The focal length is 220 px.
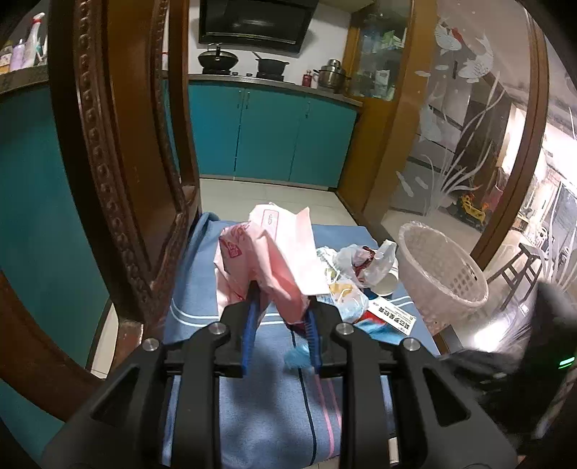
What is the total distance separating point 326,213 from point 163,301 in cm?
138.9

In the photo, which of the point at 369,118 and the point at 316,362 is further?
the point at 369,118

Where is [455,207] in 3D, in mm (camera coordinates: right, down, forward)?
(712, -99, 686)

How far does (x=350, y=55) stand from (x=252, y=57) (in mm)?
899

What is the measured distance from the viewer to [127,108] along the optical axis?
5.39 inches

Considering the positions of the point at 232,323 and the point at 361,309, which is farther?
the point at 361,309

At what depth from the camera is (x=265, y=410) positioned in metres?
0.184

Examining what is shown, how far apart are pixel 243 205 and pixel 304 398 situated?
1260mm

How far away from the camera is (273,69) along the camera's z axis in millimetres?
1341

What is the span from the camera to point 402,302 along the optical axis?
33.8 cm

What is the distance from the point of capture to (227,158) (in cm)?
151.5

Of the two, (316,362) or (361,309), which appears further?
(361,309)

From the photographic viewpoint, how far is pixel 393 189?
1.110m

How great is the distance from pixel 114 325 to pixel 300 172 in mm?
1543

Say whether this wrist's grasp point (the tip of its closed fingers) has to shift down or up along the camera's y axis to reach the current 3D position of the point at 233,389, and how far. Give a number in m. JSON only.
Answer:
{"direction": "down", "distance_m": 0.141}

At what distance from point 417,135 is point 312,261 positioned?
45.17 inches

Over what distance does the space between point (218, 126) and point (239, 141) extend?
0.188m

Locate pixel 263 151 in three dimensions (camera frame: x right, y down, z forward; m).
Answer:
(-0.119, -0.582, 1.526)

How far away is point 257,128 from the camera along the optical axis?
1420 mm

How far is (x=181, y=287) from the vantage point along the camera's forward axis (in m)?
0.290

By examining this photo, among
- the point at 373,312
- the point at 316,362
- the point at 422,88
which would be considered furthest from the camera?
the point at 422,88

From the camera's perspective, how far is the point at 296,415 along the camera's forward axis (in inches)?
7.13

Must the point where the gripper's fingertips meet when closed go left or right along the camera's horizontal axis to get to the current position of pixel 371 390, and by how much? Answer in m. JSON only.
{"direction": "right", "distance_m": 0.025}

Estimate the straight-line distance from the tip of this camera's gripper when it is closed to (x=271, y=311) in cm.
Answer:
18.8

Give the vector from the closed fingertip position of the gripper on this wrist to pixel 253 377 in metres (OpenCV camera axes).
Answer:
(-0.030, 0.133, 0.086)

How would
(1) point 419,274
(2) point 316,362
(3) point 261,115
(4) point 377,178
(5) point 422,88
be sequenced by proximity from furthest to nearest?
(3) point 261,115, (4) point 377,178, (5) point 422,88, (1) point 419,274, (2) point 316,362

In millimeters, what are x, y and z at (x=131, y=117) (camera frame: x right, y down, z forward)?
(-134, -104, 148)
